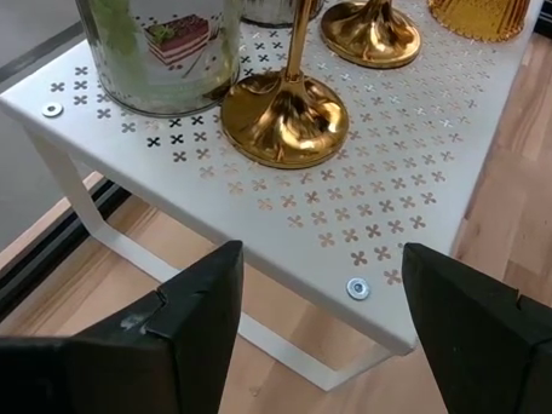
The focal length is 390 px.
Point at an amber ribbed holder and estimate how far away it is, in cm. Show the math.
Location: (477, 6)
Opposite edges: (430, 10), (527, 10)
Size in pixels = 527 − 430 = 97 px
True size ≈ 6.4 cm
Depth = focal length × true size ÷ size in pixels = 390 × 6.4 ÷ 97 = 25.7 cm
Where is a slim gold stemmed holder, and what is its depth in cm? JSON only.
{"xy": [369, 33], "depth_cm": 24.1}
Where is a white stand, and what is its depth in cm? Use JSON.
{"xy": [321, 375], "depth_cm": 28.8}
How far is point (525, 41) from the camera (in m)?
0.28
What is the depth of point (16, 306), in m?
0.29
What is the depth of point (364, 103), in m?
0.23
